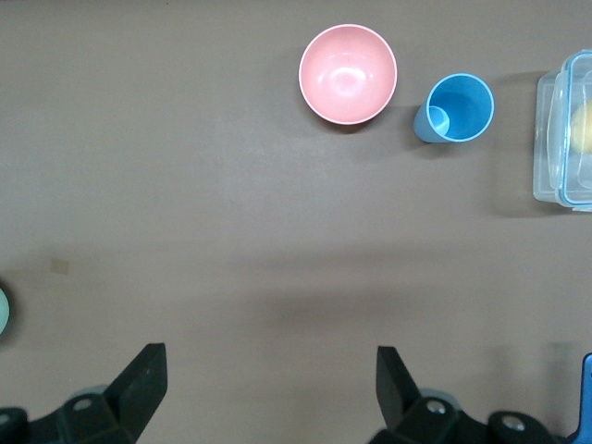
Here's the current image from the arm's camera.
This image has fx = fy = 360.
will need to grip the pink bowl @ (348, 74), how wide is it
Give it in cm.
13.7
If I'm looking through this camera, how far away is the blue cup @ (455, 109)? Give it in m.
0.516
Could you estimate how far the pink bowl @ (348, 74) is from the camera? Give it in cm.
53.4
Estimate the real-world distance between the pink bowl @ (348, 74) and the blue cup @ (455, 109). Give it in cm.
16.5
